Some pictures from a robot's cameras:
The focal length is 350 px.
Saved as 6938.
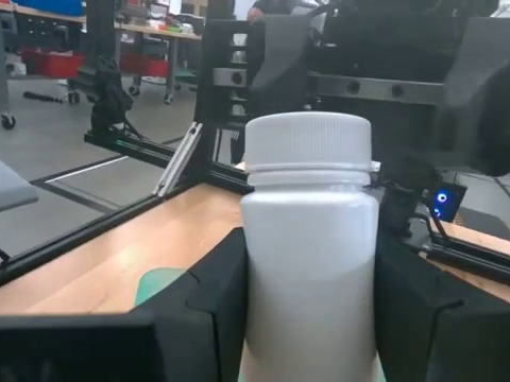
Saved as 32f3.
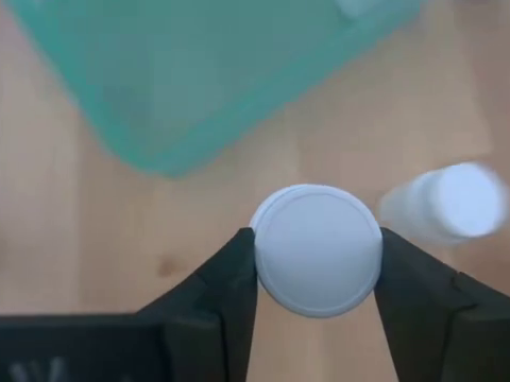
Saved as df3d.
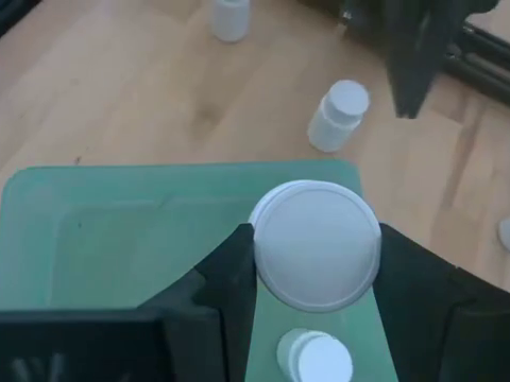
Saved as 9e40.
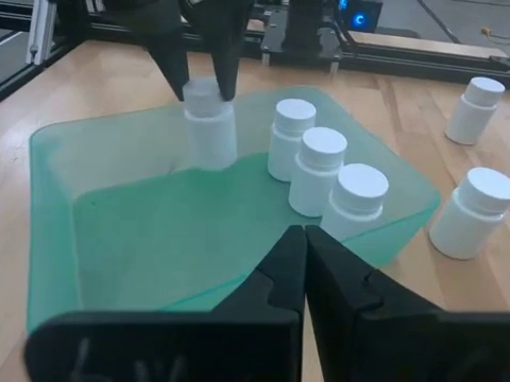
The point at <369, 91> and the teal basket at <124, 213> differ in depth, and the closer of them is the teal basket at <124, 213>.
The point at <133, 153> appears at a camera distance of 31 cm.
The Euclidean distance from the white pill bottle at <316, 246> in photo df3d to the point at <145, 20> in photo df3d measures 37 cm.
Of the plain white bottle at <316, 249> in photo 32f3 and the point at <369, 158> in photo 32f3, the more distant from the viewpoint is the point at <369, 158> in photo 32f3.
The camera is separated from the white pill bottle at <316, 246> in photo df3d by 10 cm.
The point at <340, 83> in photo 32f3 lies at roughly 25 cm from the camera.
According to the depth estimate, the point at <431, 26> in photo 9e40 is 322 cm from the camera.
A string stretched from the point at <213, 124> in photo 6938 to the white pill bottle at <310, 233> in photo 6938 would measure 13 cm.
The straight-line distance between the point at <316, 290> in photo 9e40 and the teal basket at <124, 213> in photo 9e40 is 24 cm.
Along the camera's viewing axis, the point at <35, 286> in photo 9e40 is 18 cm out.
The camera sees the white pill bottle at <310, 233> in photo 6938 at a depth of 8 cm.
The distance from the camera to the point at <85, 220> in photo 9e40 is 29 cm.
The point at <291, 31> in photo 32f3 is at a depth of 25 cm.
